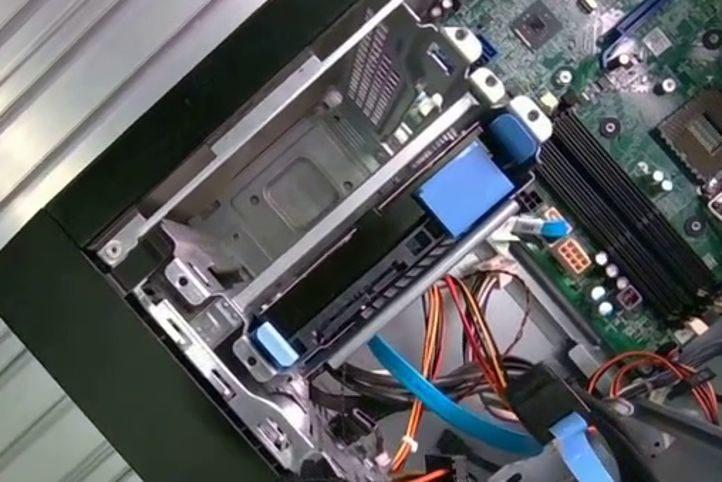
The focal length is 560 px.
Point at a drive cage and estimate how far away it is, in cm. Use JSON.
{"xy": [296, 198], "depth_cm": 34.5}
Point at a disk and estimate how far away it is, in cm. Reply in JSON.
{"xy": [397, 269], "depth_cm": 19.5}
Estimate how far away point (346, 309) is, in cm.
19.7
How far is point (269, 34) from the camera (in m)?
0.17
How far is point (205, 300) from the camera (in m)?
0.20
